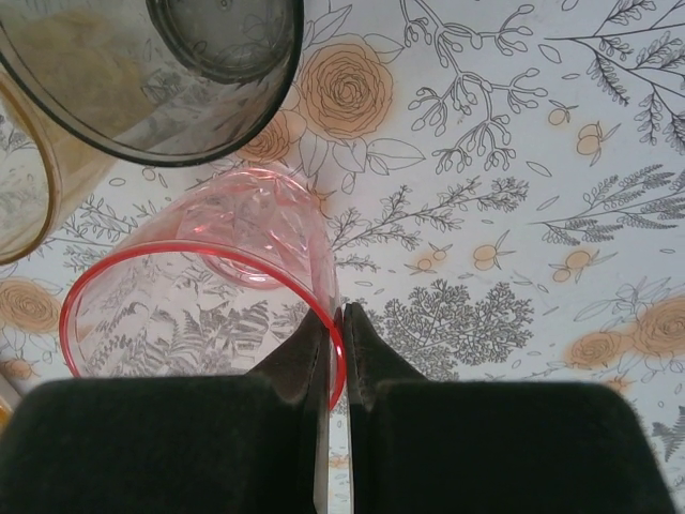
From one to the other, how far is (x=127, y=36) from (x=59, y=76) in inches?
2.52

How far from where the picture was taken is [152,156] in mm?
106

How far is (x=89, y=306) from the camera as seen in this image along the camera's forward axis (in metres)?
0.122

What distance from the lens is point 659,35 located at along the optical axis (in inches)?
6.27

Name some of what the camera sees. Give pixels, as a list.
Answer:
- smoky grey glass [182,75]
- pink glass [209,273]

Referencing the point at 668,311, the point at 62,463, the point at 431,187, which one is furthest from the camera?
the point at 668,311

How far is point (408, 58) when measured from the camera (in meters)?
0.166

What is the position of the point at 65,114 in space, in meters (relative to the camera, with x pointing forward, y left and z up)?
(0.104, 0.070, 0.035)

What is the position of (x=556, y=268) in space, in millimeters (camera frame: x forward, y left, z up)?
(215, -109, -7)

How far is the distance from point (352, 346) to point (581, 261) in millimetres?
165

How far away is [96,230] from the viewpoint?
0.692ft

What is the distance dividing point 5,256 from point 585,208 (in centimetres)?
22.9

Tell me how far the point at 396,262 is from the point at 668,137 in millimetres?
130

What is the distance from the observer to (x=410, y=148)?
184mm

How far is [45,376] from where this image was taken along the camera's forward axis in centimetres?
26.8

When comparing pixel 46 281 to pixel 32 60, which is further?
pixel 46 281

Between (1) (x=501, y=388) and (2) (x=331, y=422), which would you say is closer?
(1) (x=501, y=388)

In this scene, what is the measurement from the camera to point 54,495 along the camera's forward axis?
0.097ft
